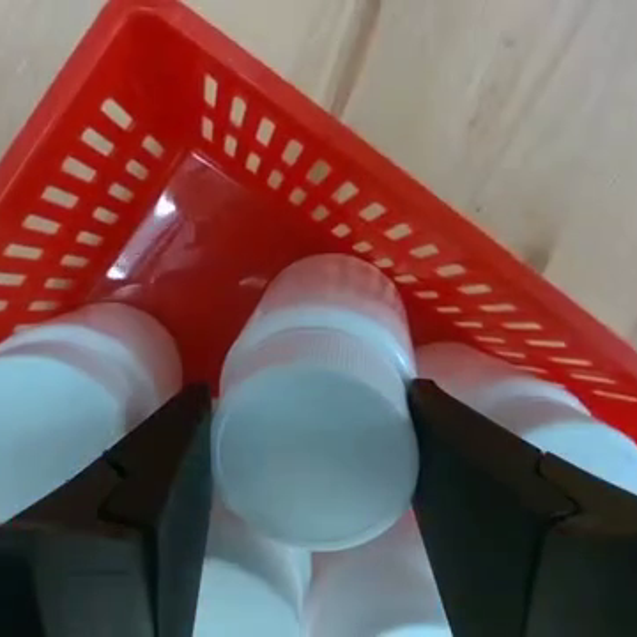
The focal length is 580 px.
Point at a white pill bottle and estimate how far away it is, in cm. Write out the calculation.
Location: (310, 416)
Endpoints: (214, 403), (406, 403)
Apparent span = 406 - 214 = 192 px
True span ≈ 3.0 cm
Depth = focal length × true span / apparent span = 580 × 3.0 / 192 = 9.1 cm
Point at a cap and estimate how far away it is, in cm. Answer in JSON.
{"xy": [230, 441], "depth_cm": 9.4}
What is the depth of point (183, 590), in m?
0.079
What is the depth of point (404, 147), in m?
0.155
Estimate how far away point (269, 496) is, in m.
0.094
